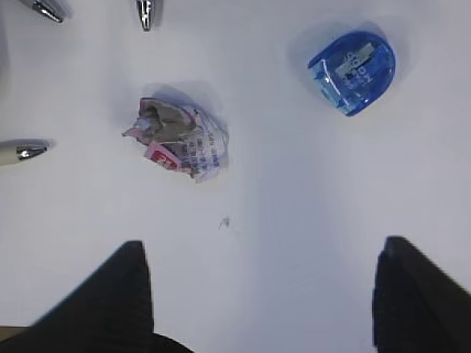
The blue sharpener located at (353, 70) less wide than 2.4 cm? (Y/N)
N
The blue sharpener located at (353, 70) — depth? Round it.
27 cm
